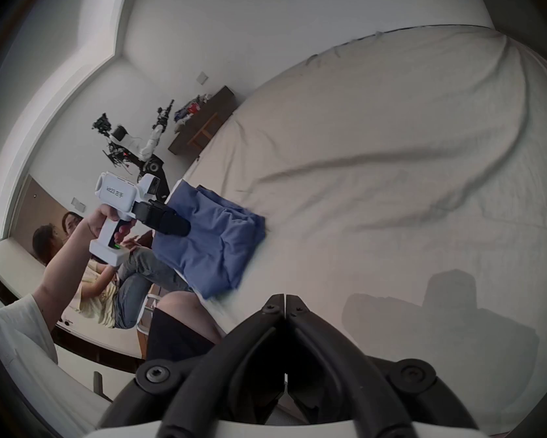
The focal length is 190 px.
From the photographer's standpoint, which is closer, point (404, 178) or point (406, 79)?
point (404, 178)

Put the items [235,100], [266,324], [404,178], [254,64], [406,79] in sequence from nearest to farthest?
[266,324] → [404,178] → [406,79] → [254,64] → [235,100]

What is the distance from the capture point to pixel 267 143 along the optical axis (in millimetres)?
510

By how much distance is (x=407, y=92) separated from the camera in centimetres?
25.4

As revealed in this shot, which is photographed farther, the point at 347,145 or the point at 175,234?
the point at 175,234

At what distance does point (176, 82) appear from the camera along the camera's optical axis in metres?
1.671

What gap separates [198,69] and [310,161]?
2019mm

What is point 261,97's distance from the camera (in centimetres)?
104.6

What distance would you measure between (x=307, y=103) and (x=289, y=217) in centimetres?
42.0

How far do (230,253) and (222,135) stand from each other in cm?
97.8

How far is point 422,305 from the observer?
11.9 cm

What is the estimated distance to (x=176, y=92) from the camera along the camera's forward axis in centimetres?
182.6

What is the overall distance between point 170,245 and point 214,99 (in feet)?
5.683

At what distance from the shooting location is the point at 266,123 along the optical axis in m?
0.627

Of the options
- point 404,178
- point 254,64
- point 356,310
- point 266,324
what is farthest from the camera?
point 254,64

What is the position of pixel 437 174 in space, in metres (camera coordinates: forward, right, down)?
(0.161, 0.196, -0.054)

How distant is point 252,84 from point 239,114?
0.626 m

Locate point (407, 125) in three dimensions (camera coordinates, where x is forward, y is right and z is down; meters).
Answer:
(0.221, 0.213, -0.151)

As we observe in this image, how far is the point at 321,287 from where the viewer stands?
20.0 cm

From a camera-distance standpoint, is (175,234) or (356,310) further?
(175,234)

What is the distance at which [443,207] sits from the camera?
14.3 centimetres

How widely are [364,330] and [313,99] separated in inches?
23.73

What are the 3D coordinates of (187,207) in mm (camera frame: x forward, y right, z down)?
(353, -176, -23)
